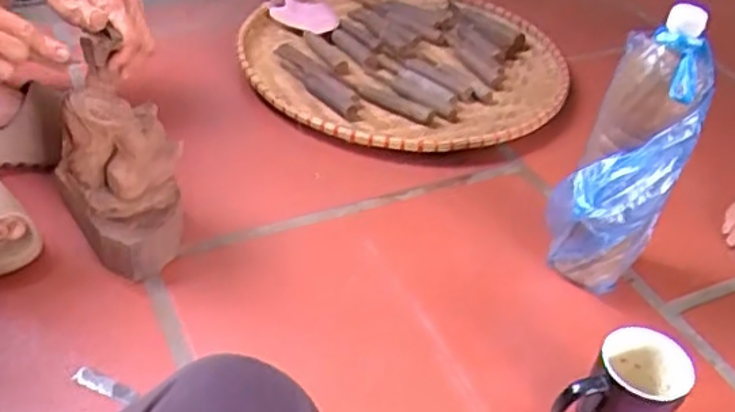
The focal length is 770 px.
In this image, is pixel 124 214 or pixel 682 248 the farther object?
pixel 682 248

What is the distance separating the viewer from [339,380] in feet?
2.517

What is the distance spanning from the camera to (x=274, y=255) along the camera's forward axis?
880 millimetres

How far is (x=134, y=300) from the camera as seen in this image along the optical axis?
2.643ft

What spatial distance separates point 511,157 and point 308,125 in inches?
11.54

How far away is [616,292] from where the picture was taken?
902mm

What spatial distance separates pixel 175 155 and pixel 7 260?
202mm

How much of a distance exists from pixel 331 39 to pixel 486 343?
26.24 inches

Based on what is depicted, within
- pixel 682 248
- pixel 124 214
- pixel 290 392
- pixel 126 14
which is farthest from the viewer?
pixel 682 248

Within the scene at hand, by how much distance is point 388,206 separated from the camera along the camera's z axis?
0.996 meters

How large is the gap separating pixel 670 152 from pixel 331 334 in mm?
390

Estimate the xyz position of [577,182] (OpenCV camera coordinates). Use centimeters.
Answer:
(21.5, -2.4, 79.3)

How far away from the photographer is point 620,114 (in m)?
0.767

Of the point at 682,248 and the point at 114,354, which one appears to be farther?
the point at 682,248

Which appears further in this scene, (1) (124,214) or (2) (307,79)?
(2) (307,79)

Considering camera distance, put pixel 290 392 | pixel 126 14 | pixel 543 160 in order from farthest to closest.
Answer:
pixel 543 160, pixel 126 14, pixel 290 392

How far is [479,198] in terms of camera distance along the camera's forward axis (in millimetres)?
1024

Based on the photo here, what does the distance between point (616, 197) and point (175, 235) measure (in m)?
0.475

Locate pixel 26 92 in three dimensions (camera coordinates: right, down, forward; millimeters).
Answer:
(-389, -129, 881)

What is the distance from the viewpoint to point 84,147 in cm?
78.7

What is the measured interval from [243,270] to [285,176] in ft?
0.568

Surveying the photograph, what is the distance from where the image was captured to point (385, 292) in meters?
0.871

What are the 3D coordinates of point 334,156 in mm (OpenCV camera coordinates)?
(-45, -67, 1044)
